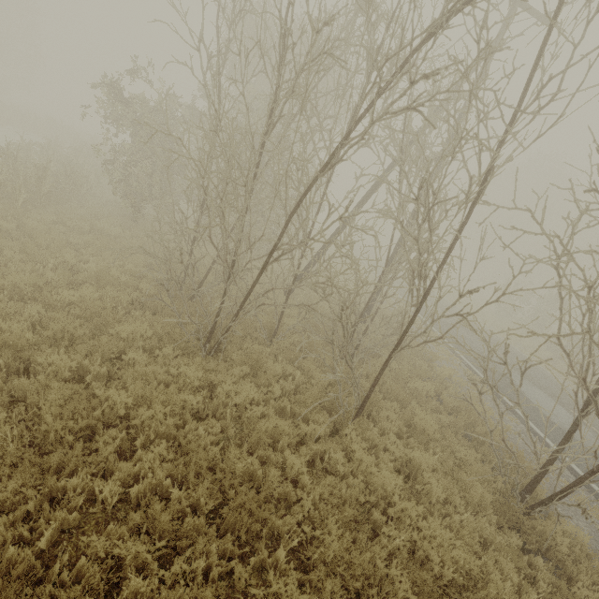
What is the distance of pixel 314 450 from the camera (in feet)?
18.6

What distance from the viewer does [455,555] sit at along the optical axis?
444 cm

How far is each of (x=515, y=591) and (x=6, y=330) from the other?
933cm

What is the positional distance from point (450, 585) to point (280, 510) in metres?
2.58

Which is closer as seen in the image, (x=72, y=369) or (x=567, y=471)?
(x=72, y=369)

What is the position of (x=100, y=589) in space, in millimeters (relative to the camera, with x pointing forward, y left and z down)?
(3012, 2000, 2913)

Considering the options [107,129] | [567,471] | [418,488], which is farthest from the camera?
[107,129]

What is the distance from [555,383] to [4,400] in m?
20.5

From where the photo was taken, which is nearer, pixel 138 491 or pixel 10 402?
pixel 138 491

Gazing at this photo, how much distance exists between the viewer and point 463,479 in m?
6.03

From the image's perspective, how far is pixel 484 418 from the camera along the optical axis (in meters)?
6.76

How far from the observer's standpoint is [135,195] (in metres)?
13.9

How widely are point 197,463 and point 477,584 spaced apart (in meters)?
4.39

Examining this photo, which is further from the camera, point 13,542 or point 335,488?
point 335,488

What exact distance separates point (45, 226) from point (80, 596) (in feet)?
33.9

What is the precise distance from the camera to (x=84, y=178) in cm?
1441

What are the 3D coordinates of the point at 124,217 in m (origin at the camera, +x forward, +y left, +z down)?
(13.72, 8.00, -3.75)

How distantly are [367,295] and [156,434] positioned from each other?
14439 mm

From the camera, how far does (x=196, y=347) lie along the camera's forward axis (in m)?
7.45

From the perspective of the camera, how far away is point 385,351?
10883mm

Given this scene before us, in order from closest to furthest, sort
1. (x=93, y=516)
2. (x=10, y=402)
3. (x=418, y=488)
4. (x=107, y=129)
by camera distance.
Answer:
(x=93, y=516)
(x=10, y=402)
(x=418, y=488)
(x=107, y=129)

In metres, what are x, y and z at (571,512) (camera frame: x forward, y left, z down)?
(6.85, -6.22, 4.87)
